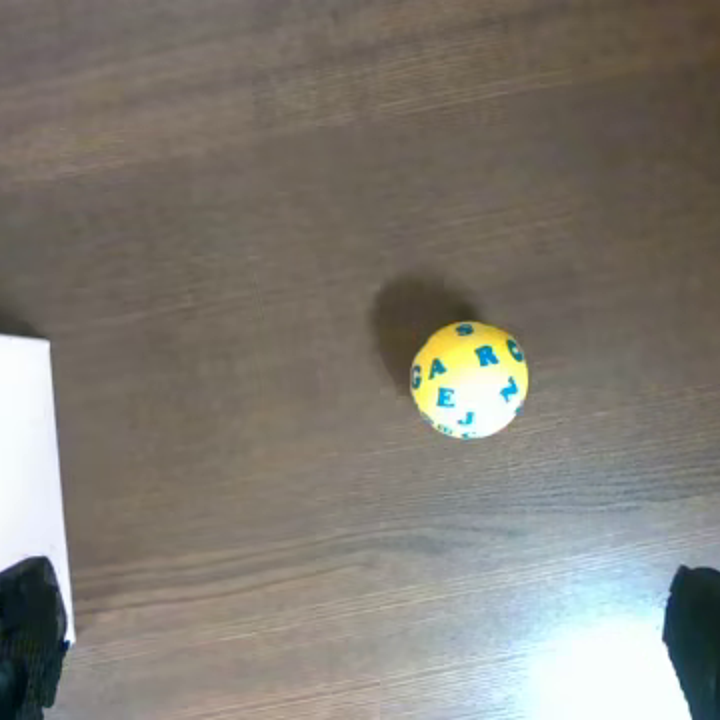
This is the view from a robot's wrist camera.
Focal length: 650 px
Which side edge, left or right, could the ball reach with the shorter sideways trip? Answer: Right
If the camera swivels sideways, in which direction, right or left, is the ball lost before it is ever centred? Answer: Left
